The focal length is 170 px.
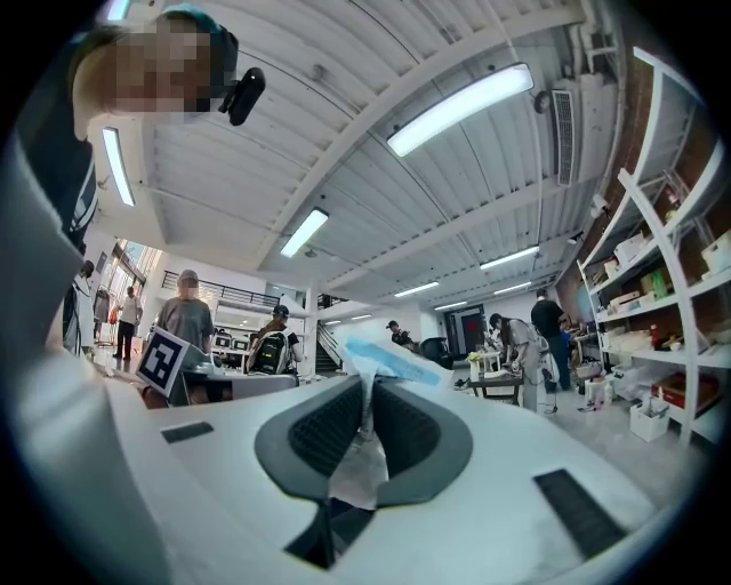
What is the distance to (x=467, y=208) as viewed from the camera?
2.279 metres

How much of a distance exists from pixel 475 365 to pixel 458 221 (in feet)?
6.965

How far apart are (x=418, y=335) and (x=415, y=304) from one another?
95.4 cm

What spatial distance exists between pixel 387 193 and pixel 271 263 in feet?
9.850

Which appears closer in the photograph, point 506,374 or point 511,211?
point 506,374

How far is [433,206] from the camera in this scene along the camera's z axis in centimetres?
229.3

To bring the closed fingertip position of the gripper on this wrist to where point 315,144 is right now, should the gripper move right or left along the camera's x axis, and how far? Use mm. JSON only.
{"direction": "left", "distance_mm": 501}

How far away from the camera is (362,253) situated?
3485 millimetres

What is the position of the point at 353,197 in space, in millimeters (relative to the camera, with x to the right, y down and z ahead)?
(-159, -1209, 2132)

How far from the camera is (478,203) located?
216.9 centimetres

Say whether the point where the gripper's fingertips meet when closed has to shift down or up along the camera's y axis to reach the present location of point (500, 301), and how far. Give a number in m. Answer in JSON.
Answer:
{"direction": "down", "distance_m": 0.371}

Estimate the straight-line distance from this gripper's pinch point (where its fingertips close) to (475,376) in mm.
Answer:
2326

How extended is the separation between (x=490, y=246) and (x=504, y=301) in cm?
255.9

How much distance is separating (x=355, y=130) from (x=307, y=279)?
12.289 ft

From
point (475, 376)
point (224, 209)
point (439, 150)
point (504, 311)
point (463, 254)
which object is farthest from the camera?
point (504, 311)

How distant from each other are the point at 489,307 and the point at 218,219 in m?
7.233

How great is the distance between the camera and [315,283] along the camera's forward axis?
451.5cm

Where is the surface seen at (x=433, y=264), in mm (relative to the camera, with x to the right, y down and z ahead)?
(1666, -574, 4032)

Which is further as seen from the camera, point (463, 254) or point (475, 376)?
point (463, 254)

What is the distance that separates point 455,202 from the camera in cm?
219.9

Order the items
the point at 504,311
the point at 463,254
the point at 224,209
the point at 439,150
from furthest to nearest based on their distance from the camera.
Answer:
the point at 504,311 → the point at 463,254 → the point at 224,209 → the point at 439,150

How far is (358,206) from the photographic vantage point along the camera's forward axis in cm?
229.1

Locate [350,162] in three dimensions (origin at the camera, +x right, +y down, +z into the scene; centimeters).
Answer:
(-17.0, -138.6, 165.8)

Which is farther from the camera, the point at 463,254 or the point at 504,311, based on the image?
the point at 504,311

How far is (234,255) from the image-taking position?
3.231 metres

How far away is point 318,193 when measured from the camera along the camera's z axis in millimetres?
2040

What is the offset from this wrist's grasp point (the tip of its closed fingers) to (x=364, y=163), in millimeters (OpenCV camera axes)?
(1, -1438, 1574)
